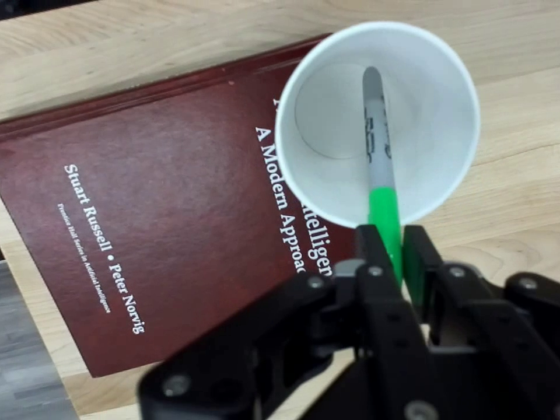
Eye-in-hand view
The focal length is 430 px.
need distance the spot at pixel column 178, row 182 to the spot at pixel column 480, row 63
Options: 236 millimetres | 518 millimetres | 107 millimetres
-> 236 millimetres
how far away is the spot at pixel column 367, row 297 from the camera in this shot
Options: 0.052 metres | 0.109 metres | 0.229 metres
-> 0.109 metres
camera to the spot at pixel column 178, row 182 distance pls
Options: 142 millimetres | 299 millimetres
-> 299 millimetres
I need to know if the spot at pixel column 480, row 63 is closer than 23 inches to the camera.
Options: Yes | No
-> Yes
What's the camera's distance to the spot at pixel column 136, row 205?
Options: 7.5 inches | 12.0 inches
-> 12.0 inches
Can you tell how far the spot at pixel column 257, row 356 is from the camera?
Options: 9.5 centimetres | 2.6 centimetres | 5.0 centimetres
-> 9.5 centimetres
